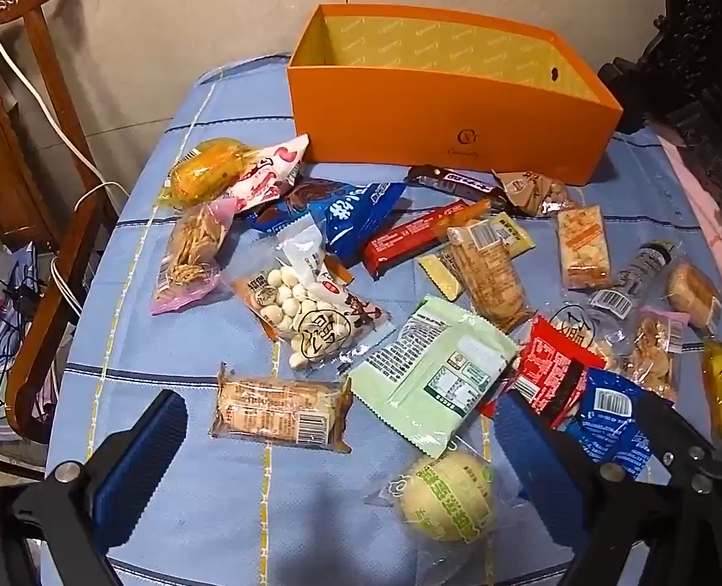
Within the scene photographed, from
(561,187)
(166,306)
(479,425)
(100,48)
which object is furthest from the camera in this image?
(100,48)

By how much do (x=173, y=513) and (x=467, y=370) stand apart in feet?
0.771

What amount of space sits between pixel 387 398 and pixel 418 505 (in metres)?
0.073

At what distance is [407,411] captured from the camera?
22.8 centimetres

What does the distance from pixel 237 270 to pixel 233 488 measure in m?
0.182

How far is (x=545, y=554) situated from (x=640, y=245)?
1.088 feet

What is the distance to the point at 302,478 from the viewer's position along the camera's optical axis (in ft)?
0.759

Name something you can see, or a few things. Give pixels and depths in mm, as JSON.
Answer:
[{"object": "empty orange box", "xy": [453, 128], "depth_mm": 325}, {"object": "round pale-green pastry", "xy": [444, 497], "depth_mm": 191}, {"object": "light green packet", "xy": [435, 370], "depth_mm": 241}, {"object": "blue striped tablecloth", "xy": [198, 503], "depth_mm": 218}, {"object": "tan biscuit bar", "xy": [283, 415], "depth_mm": 232}]

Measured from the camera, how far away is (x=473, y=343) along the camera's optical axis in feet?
0.841

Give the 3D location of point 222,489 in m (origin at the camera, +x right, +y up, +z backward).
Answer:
(-0.096, -0.139, -0.224)

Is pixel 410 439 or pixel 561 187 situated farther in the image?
pixel 561 187

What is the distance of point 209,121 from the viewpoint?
0.422 meters

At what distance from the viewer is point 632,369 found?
0.814 ft

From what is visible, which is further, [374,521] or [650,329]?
[650,329]

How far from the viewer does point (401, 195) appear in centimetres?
35.6

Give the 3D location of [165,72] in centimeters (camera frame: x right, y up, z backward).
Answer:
(-31.6, 36.5, -47.3)

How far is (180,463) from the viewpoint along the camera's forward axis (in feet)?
0.757

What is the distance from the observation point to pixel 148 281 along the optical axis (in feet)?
1.003
